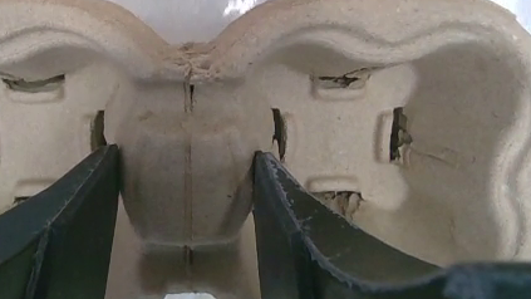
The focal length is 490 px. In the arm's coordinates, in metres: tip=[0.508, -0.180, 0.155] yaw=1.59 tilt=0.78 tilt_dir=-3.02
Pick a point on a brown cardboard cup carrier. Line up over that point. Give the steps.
Brown cardboard cup carrier: pixel (180, 112)
Where the gripper would land: (185, 158)
Error right in the picture ~ 0.001 m
Error up in the picture ~ 0.016 m
Picture right, in the arm's axes = (cos(yaw), sin(yaw)) = (cos(1.59), sin(1.59)) = (-0.019, 1.000)
Picture up, in the arm's axes = (-sin(yaw), cos(yaw)) = (-1.000, -0.019)
Move = error right * picture right + error up * picture up = 0.001 * (-0.019, 1.000) + 0.016 * (-1.000, -0.019) = (-0.016, 0.001) m
Target = tip + move = (0.508, -0.180) + (-0.016, 0.001) = (0.492, -0.179) m
Length of the move = sqrt((-0.016)**2 + 0.001**2) = 0.016 m
Lined up before moving (within 0.02 m)? 0.016 < 0.02, so yes
